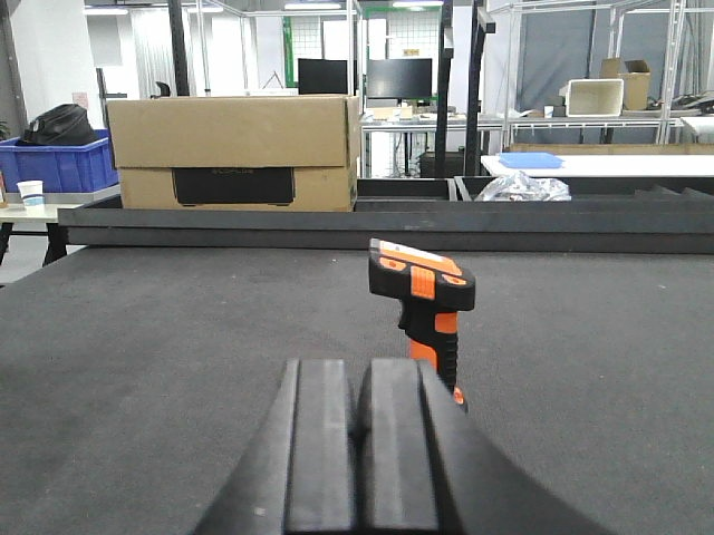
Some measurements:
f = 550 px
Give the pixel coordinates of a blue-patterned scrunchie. not in frame
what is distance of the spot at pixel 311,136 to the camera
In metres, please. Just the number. 1.088
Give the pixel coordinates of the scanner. 422,307
